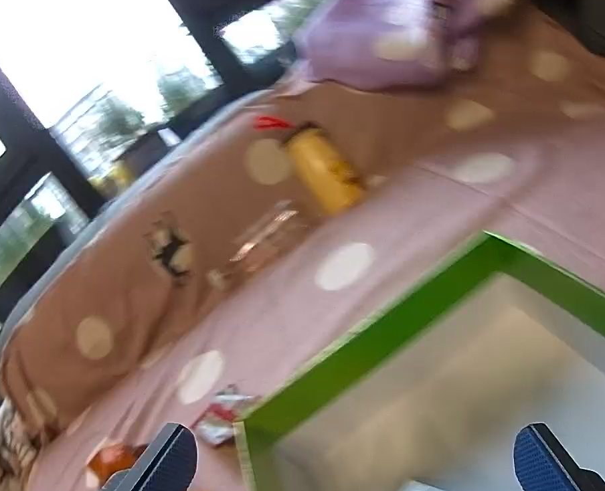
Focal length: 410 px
Determine whether the spot at column 184, row 291 is located at a distance greater than 820 millimetres from the camera. Return a boolean.
false

Identify whichever of the spot at column 173, row 485 and the spot at column 591, row 231 lies farther from the camera.
It's the spot at column 591, row 231.

Tell me if the spot at column 375, row 182 is beyond 300 millimetres from the camera. Return a boolean.
true

